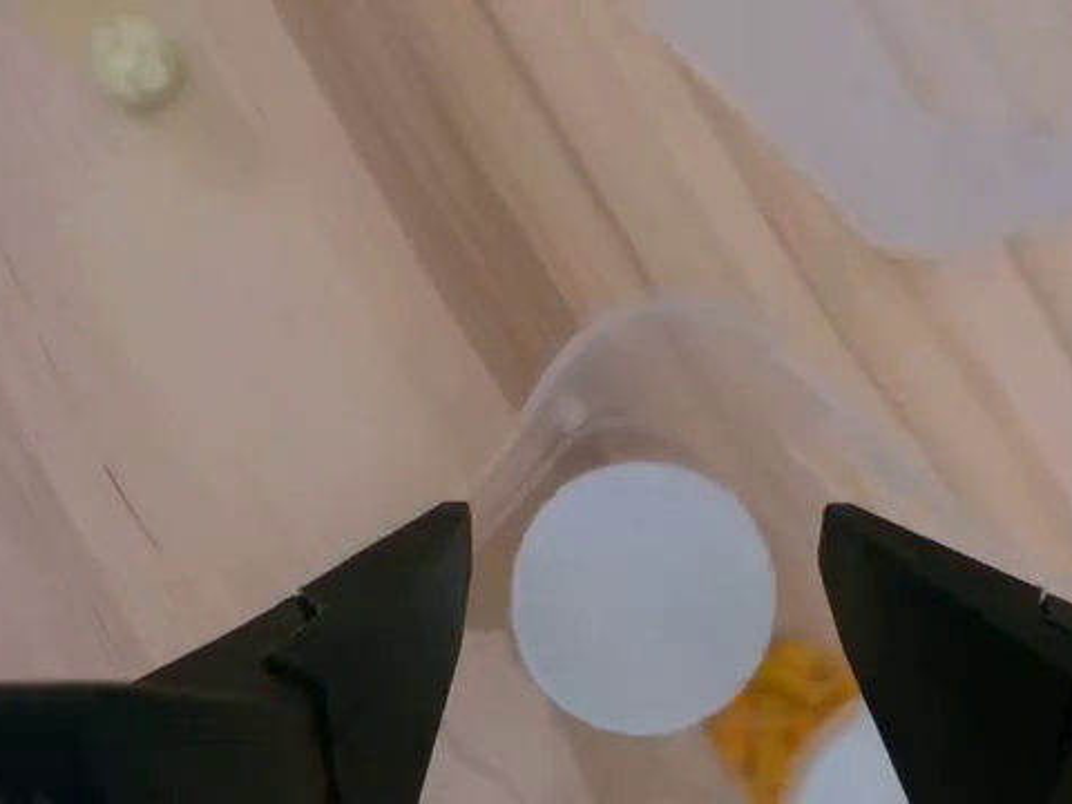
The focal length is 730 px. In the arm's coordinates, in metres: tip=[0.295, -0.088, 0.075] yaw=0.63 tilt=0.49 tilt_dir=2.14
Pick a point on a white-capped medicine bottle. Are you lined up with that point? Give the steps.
White-capped medicine bottle: at (642, 597)
Where the gripper would land: (651, 527)
Offset right in the picture: about -0.002 m
Offset up in the picture: about -0.011 m
Picture right, in the arm's axes = (cos(yaw), sin(yaw)) = (cos(0.63), sin(0.63)) = (0.808, 0.589)
Picture up, in the arm's axes = (-sin(yaw), cos(yaw)) = (-0.589, 0.808)
Move = offset right * picture right + offset up * picture up = -0.002 * (0.808, 0.589) + (-0.011) * (-0.589, 0.808) = (0.005, -0.010) m
Target = tip + move = (0.295, -0.088) + (0.005, -0.010) = (0.300, -0.098) m
Length of the move = sqrt(0.005^2 + (-0.010)^2) = 0.011 m
Lined up (within 0.02 m)? 0.011 < 0.02, so yes
